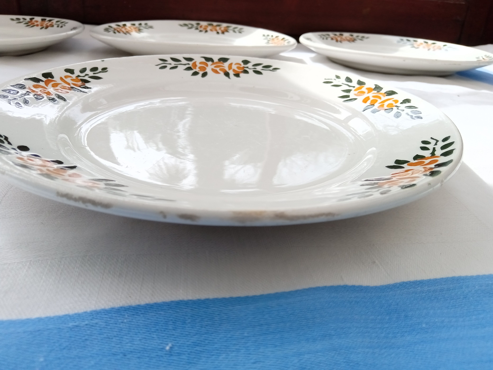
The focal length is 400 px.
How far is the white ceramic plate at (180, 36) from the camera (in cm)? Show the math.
Endpoints: (90, 35), (296, 40)
Actual size ≈ 24.9 cm
Size in the image = √((296 - 90)² + (40 - 35)²) = 206 px
Distance = focal length · actual size / size in the image = 400 · 24.9 / 206 = 48.3 cm
